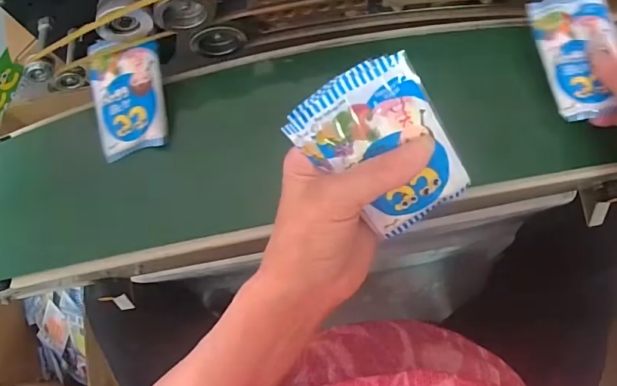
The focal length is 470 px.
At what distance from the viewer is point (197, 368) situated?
0.928 ft

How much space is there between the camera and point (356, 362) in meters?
0.34

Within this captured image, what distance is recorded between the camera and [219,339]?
11.05 inches

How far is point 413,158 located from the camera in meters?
0.25

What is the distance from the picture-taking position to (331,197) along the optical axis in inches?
9.88

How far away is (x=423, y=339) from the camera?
0.36 m
